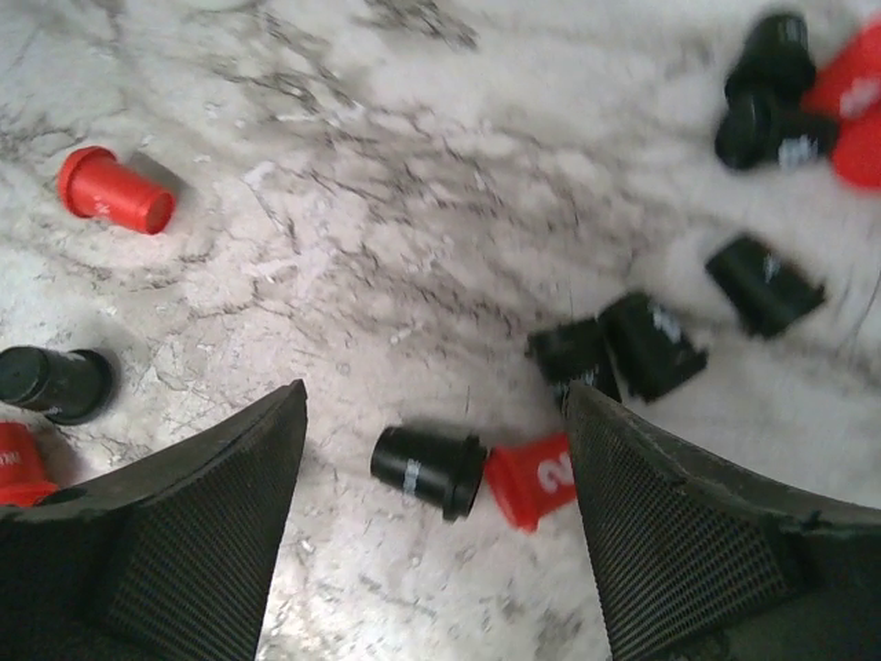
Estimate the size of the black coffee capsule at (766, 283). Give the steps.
Physical size ≈ 4.2 cm
Opposite edges: (735, 238), (793, 322)
Size in pixels = sqrt((793 - 735)^2 + (322 - 238)^2) = 102 px
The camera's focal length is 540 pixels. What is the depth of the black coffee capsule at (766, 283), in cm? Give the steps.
Distance from the camera = focal length * physical size / size in pixels = 540 * 4.2 / 102 = 22.2 cm
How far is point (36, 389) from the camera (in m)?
0.218
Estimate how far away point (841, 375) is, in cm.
23.9
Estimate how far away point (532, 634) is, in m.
0.227
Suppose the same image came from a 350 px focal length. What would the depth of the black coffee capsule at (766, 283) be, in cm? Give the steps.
Distance from the camera = focal length * physical size / size in pixels = 350 * 4.2 / 102 = 14.4 cm
